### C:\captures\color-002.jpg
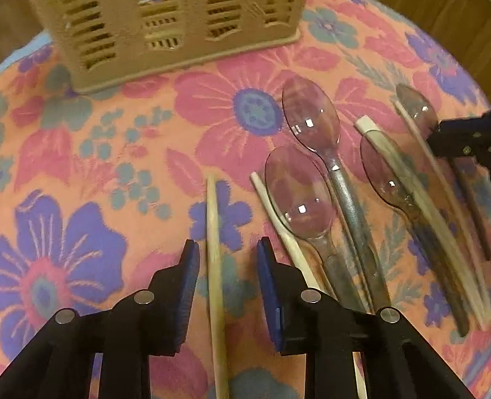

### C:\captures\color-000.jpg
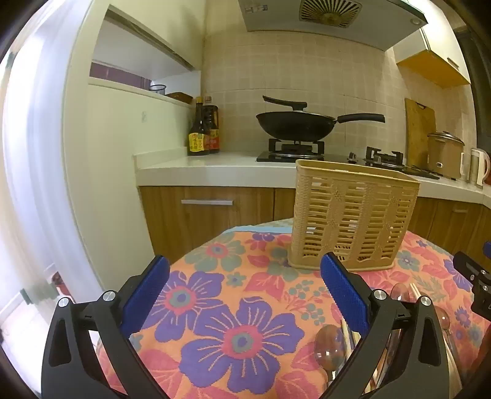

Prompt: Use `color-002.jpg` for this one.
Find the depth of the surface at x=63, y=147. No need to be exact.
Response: 5 inches

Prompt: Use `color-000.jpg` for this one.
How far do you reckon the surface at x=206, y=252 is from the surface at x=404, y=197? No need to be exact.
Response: 12 inches

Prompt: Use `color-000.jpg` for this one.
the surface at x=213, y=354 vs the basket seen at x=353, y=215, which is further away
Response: the basket seen at x=353, y=215

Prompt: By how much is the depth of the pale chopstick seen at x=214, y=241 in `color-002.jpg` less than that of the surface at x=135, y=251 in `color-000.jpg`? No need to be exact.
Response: 14 inches

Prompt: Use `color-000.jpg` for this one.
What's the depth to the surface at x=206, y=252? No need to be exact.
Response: 12 inches

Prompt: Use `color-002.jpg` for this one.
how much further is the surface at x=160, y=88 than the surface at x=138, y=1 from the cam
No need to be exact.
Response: 2 inches

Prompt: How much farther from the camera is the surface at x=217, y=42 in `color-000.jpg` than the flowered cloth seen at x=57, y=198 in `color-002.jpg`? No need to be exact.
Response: 27 inches

